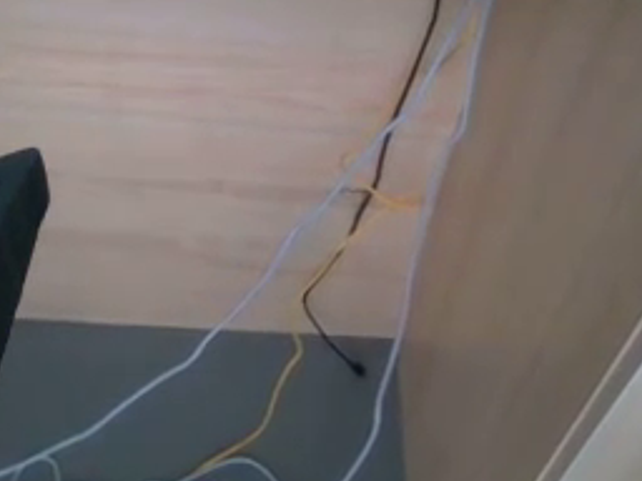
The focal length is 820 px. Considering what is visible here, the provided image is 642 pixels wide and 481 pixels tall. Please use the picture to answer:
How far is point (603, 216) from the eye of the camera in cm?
58.1

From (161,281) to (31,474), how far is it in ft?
1.04

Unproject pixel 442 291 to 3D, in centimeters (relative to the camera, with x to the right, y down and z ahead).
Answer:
(14.6, 6.3, 101.5)

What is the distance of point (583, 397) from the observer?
598 millimetres

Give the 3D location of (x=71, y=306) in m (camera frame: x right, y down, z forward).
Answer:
(-0.383, 0.102, 1.263)

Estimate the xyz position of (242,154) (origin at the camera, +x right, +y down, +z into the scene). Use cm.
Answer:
(-10.1, -10.7, 103.3)

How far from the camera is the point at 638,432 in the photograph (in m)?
0.57

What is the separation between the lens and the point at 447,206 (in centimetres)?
101.7

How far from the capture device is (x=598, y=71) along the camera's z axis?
1.978 ft

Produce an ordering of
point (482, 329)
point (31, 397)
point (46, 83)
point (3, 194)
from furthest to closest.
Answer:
point (31, 397) → point (46, 83) → point (482, 329) → point (3, 194)

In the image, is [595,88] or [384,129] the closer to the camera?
[595,88]

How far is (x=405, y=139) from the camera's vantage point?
1002 millimetres

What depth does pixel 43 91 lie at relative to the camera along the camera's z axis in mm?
965

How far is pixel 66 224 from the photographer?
113.1cm

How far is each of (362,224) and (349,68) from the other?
0.25 meters

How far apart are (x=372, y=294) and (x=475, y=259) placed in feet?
1.16

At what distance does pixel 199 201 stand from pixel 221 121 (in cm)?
14.4

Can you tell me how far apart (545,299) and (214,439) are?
2.144 feet

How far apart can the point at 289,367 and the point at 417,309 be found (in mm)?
234

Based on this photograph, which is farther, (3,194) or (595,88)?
(595,88)

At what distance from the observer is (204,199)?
1.09m

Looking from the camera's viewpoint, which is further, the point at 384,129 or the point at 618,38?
the point at 384,129

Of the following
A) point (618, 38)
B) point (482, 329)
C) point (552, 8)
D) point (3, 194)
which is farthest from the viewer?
point (482, 329)
